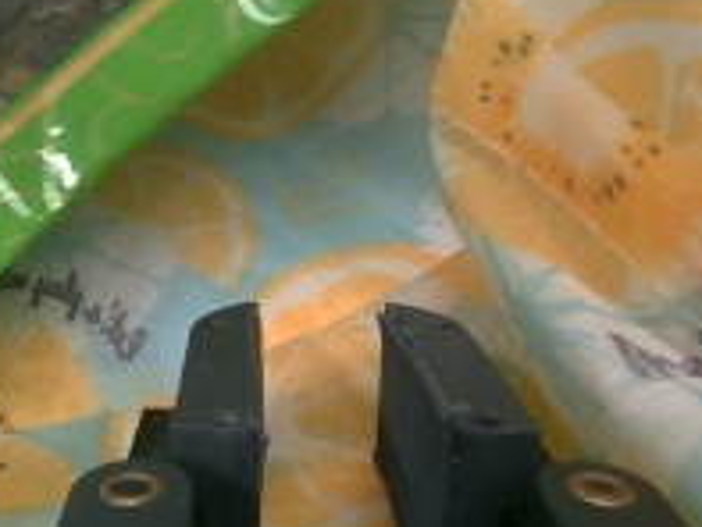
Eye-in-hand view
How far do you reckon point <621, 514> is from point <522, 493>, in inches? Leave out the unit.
0.4
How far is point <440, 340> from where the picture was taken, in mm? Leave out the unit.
89
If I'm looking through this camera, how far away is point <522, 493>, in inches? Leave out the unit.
2.9
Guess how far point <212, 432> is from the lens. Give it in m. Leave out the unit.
0.070
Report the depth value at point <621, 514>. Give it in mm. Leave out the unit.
67
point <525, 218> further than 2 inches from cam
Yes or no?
yes
